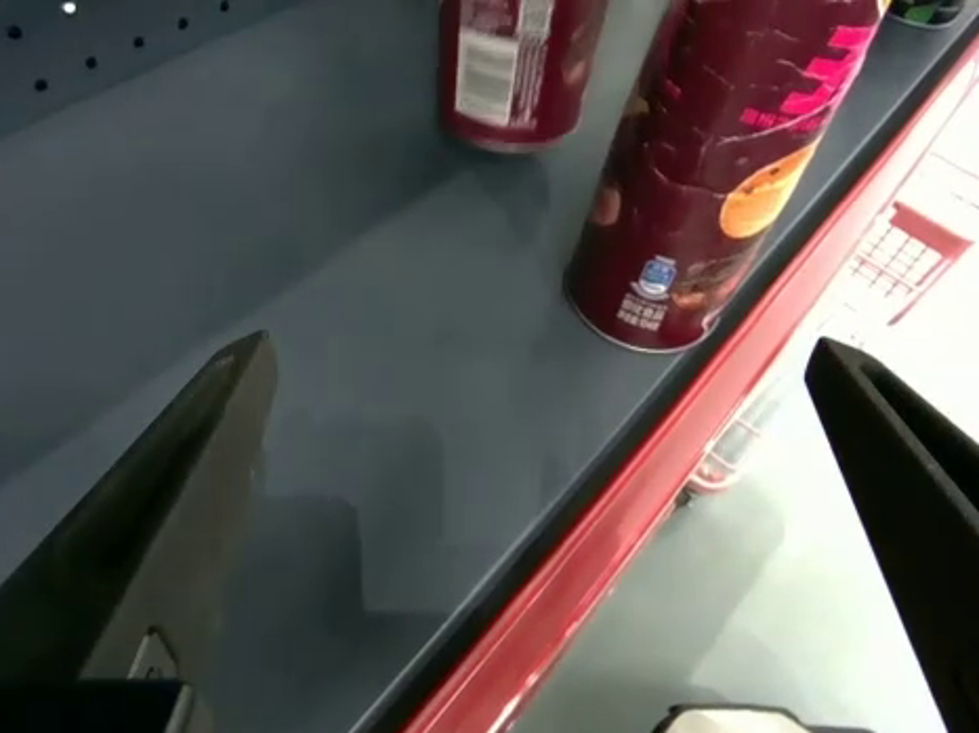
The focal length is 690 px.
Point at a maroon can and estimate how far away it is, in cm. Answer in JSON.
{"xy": [517, 43], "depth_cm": 25.1}
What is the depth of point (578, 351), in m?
0.267
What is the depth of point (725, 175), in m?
0.209
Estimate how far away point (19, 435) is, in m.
0.227
